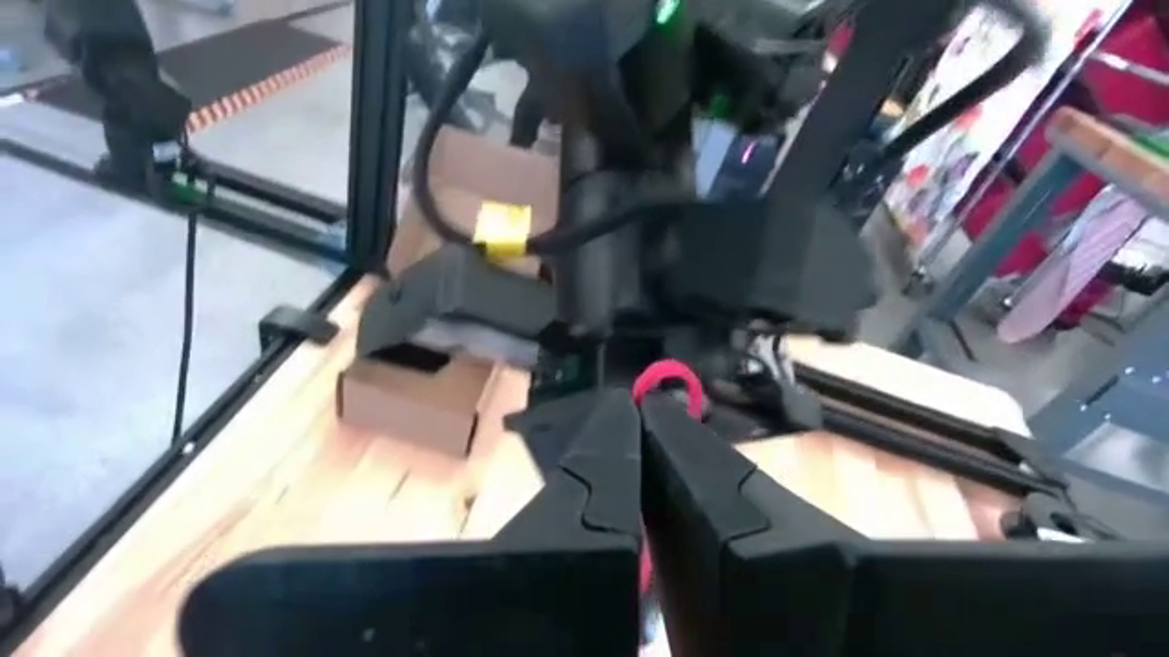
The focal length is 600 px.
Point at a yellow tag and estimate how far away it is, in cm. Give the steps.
Location: (505, 219)
Opposite edges: (476, 228), (529, 235)
Span in pixels = √((529 − 476)² + (235 − 228)²) = 53 px
Real span ≈ 1.5 cm
Depth = focal length × real span / span in pixels = 600 × 1.5 / 53 = 17.0 cm
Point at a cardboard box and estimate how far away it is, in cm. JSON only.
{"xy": [421, 407], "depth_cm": 42.9}
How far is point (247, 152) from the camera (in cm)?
211.0
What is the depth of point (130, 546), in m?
0.342
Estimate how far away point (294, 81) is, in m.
2.680
